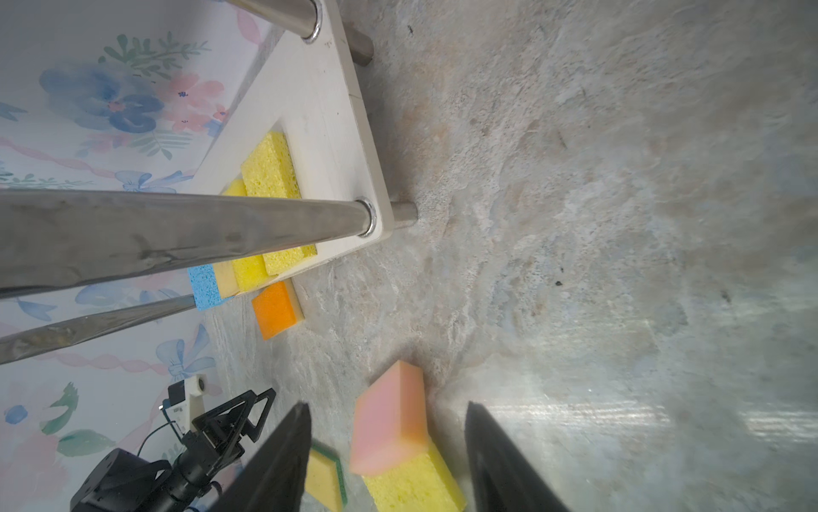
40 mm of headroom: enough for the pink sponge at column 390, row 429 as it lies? No
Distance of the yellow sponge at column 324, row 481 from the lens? Approximately 428 mm.
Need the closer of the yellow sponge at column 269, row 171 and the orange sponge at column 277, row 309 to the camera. Going with the yellow sponge.
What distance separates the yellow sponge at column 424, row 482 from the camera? It's about 275 mm away.
